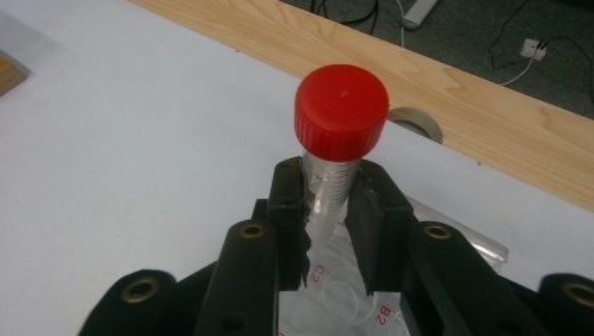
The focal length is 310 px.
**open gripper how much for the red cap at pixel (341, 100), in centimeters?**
1.6 cm

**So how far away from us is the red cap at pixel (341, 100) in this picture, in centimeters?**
5.4 cm

